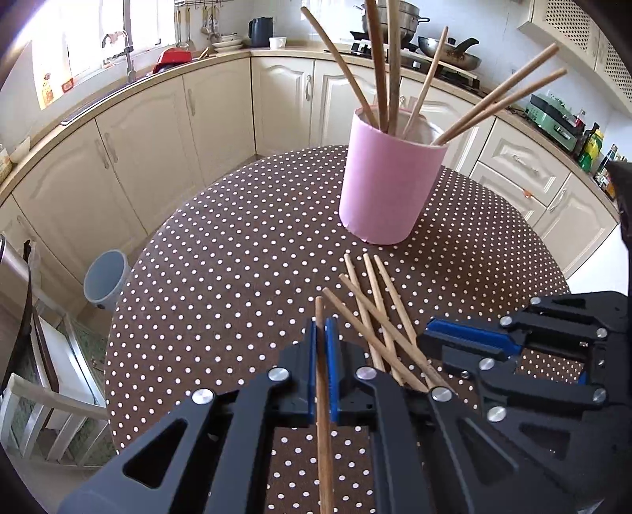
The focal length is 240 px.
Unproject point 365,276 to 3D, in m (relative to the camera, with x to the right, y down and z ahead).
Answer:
(0.040, 0.010, 0.205)

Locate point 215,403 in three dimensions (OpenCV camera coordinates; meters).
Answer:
(-0.032, 0.043, 0.063)

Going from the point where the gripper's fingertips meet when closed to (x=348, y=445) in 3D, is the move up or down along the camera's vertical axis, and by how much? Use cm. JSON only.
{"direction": "down", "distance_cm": 8.4}

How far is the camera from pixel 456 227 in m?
0.253

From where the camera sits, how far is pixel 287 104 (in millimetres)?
1059

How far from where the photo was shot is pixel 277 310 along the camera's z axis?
0.182 metres

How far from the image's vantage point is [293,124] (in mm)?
1143

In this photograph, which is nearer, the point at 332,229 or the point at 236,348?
the point at 236,348

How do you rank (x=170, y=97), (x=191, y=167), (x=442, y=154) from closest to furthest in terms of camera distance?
(x=442, y=154), (x=170, y=97), (x=191, y=167)

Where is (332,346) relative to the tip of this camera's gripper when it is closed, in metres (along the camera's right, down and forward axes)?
(0.006, -0.002, -0.034)

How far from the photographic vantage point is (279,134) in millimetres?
1238

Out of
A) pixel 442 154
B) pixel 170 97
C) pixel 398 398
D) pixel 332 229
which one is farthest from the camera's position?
pixel 170 97

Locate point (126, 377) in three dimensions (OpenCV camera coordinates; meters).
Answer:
(-0.152, 0.089, 0.133)

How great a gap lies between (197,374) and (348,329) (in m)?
0.117

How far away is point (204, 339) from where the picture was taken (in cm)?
16.2

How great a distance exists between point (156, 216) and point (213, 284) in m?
1.081

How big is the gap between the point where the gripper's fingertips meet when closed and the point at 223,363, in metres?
0.079

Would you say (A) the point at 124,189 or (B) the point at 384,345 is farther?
(A) the point at 124,189

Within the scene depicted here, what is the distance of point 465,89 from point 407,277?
0.954 metres

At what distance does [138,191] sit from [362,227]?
3.472ft

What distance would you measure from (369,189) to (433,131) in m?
0.083

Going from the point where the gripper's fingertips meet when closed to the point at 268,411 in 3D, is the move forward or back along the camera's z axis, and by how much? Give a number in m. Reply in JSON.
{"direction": "back", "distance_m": 0.068}

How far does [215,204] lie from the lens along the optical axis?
0.802ft

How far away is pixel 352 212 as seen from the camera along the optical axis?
0.712ft

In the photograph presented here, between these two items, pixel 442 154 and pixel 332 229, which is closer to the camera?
pixel 442 154

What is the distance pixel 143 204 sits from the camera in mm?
873

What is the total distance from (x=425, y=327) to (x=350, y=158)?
5.94 inches
